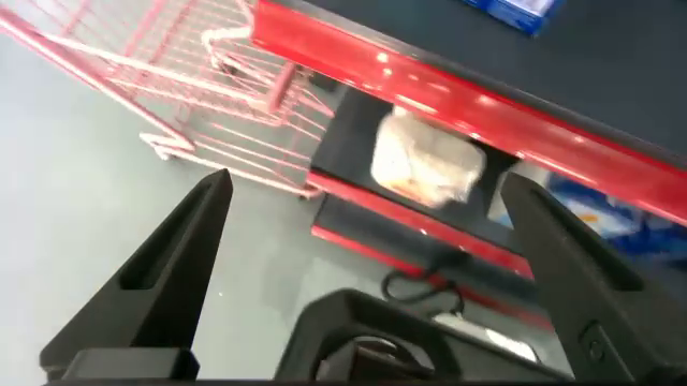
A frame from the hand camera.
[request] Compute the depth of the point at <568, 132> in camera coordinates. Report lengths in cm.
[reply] 27.3cm
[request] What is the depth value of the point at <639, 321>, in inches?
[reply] 2.9in
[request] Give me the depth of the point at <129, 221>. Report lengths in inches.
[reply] 48.3in
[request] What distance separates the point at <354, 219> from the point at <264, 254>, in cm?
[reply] 35.0cm
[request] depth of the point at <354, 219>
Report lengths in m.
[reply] 1.132m
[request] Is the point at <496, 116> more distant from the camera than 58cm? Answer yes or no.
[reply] no
